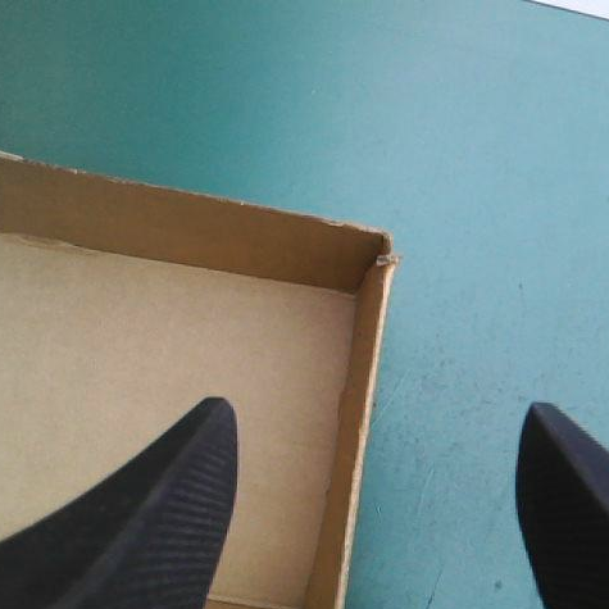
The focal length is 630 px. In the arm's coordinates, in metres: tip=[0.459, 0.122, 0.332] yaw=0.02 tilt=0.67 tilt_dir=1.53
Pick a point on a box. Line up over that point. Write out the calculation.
Box: pixel (118, 298)
Going straight down, the gripper lands at: (349, 465)
Offset right in the image ≈ -0.136 m
Offset up in the image ≈ 0.092 m
Image right, in the arm's axes = (cos(yaw), sin(yaw)) = (cos(0.02), sin(0.02)) = (1.000, 0.020)
Image up, in the arm's axes = (-sin(yaw), cos(yaw)) = (-0.020, 1.000)
Move = offset right × image right + offset up × image up = -0.136 × (1.000, 0.020) + 0.092 × (-0.020, 1.000) = (-0.138, 0.089) m
Target = tip + move = (0.459, 0.122) + (-0.138, 0.089) = (0.321, 0.211) m
Length of the move = √((-0.138)² + 0.089²) = 0.164 m
Lined up to begin with (within 0.02 m)? 0.164 ≥ 0.02, so no
